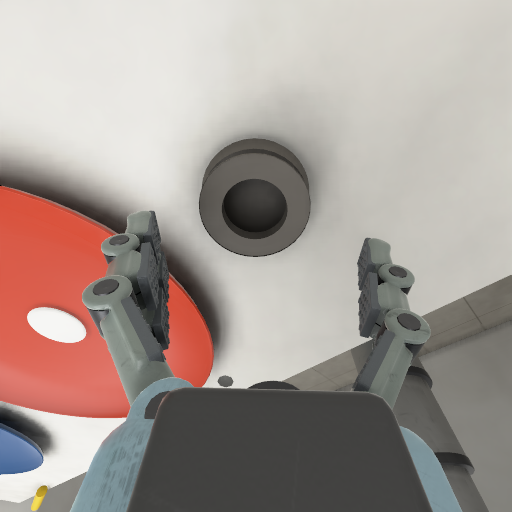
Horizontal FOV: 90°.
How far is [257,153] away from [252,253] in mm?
67

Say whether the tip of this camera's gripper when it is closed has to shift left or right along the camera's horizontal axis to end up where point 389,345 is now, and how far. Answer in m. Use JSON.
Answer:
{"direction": "right", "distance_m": 0.041}

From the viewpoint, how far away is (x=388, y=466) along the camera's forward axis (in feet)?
0.091

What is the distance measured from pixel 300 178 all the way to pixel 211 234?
68 mm

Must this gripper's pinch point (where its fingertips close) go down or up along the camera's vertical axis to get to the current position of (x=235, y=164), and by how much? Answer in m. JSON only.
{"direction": "up", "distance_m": 0.048}

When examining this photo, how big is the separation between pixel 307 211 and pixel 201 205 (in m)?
0.066

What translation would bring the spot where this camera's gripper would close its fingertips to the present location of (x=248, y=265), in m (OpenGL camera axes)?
(-0.010, -0.012, -0.075)

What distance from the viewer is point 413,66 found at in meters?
0.139

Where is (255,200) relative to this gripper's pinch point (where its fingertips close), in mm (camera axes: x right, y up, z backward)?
(-4, 35, -35)

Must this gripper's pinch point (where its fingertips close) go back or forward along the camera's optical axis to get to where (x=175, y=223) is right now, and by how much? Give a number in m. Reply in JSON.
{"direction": "forward", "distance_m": 0.052}

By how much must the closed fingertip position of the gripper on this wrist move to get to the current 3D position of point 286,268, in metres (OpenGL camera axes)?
(0.023, -0.015, -0.076)

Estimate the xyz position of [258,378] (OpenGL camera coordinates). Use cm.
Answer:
(0.3, -15.8, -32.7)

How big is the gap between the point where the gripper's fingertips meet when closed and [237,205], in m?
0.052

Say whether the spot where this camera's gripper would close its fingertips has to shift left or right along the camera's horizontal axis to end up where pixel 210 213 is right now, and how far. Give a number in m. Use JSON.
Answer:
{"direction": "left", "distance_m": 0.032}

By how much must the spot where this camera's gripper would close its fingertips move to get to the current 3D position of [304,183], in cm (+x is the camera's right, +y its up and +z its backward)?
(2.5, 3.9, -0.4)

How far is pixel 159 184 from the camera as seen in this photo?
18.0 centimetres

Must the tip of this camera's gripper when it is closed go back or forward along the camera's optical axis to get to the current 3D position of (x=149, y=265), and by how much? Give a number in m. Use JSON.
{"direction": "back", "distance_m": 0.047}

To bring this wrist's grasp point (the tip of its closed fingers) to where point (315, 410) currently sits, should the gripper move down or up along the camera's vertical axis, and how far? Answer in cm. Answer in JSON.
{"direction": "down", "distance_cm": 2.4}

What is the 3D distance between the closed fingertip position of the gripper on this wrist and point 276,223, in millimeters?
51

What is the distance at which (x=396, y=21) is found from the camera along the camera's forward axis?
5.06 inches
